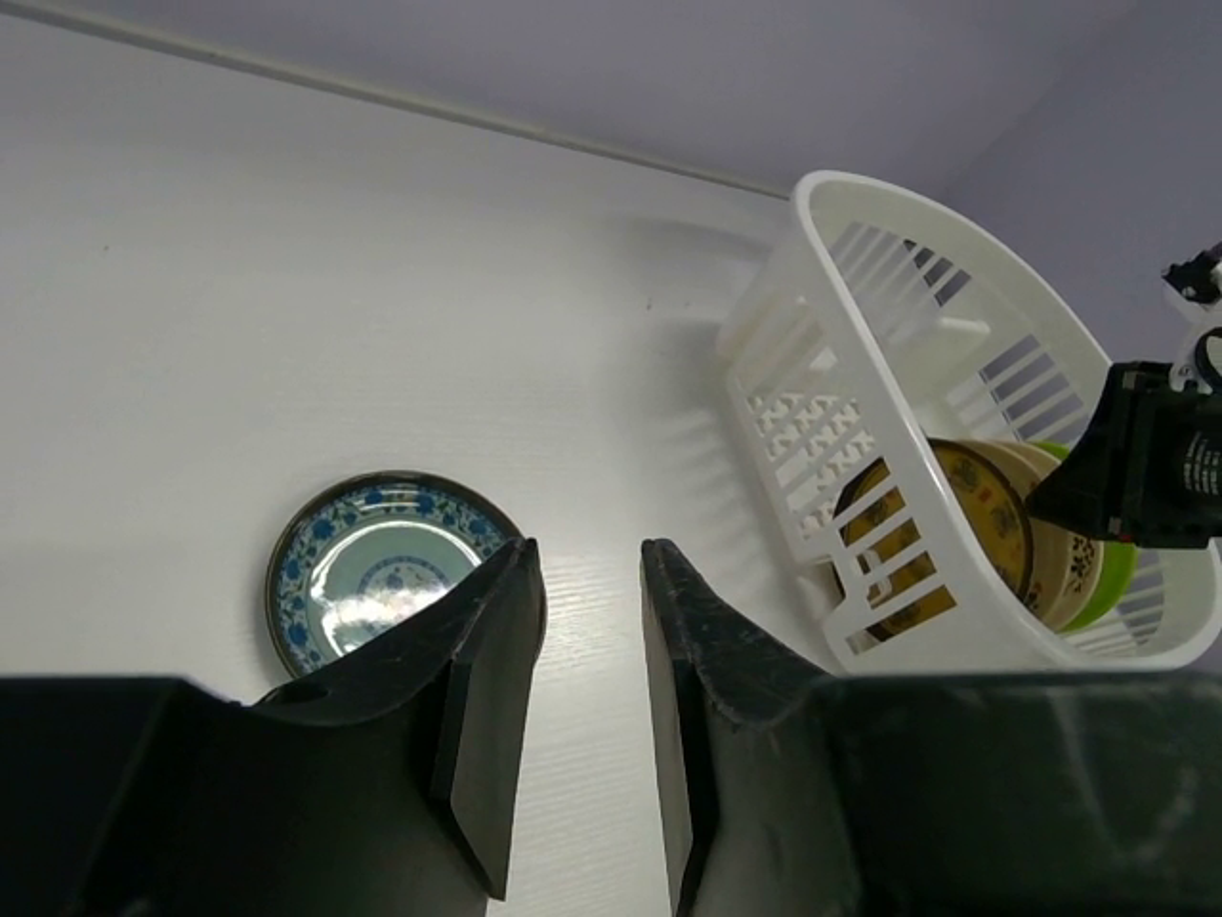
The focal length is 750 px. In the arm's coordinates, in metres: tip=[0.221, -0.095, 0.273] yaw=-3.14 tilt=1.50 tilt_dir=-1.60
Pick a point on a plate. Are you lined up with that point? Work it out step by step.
Plate: at (384, 543)
Going straight down, the gripper lands at: (349, 797)
Error right in the image ≈ -0.007 m (measured in the arm's xy plane; from this camera angle, the point appears right of the landing spot)
Error up in the image ≈ 0.131 m
Image right, in the arm's axes = (cos(yaw), sin(yaw)) = (cos(-3.14), sin(-3.14)) = (-1.000, -0.002)
Image up, in the arm's axes = (-sin(yaw), cos(yaw)) = (0.002, -1.000)
Move = error right × image right + error up × image up = -0.007 × (-1.000, -0.002) + 0.131 × (0.002, -1.000) = (0.007, -0.131) m
Goal = tip + move = (0.221, -0.095) + (0.007, -0.131) = (0.228, -0.226) m
Length of the move = √(0.007² + (-0.131)²) = 0.131 m
Lined up (within 0.02 m)? 0.131 ≥ 0.02, so no
